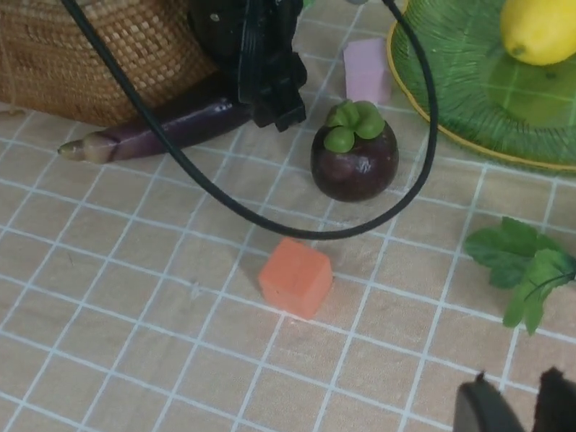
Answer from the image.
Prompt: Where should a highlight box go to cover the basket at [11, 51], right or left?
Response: Left

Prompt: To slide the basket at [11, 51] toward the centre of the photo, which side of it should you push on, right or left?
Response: Left

